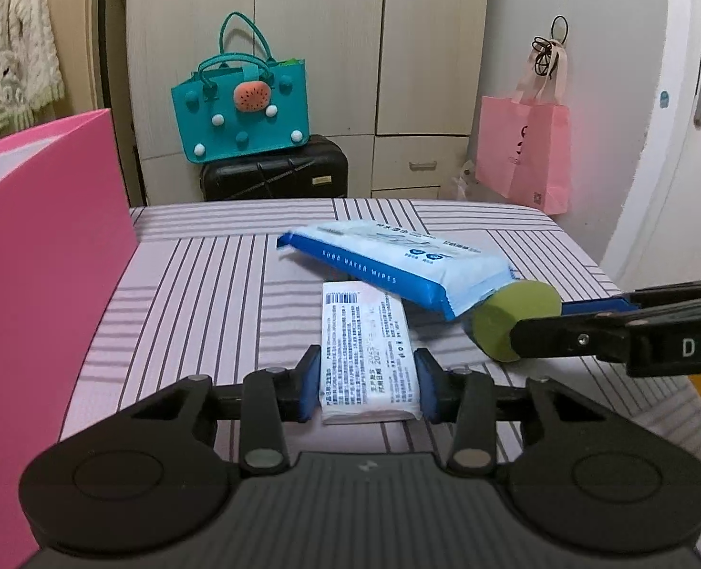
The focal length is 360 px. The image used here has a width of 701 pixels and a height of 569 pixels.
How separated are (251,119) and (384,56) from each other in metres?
0.449

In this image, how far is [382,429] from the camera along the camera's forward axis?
0.147 m

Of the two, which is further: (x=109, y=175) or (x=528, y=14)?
(x=528, y=14)

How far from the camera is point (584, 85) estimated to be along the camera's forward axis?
0.578 m

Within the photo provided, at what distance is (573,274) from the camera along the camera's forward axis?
0.248m

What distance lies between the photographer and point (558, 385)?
88 mm

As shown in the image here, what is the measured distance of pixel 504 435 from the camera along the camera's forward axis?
0.143m

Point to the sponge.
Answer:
(504, 321)

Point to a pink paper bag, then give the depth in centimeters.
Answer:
[523, 154], 75.9 centimeters

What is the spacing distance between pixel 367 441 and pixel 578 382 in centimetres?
12.3

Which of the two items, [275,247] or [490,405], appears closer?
[490,405]

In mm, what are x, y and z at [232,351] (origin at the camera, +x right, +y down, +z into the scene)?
(-62, 35, 177)

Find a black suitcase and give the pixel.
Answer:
(275, 173)

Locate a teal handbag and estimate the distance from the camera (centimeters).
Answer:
(240, 116), 70.1 centimeters

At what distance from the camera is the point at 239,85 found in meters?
0.636

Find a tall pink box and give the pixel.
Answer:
(42, 273)

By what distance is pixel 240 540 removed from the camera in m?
0.039

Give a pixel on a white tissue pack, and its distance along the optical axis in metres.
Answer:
(366, 345), 0.156 metres

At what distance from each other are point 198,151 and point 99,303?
654 millimetres

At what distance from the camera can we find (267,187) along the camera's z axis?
78.8 cm

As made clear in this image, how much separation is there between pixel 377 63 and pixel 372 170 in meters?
0.347

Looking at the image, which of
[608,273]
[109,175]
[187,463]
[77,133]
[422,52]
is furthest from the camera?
[422,52]

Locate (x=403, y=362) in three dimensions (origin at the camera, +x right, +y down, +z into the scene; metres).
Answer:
(0.022, 0.033, 0.146)
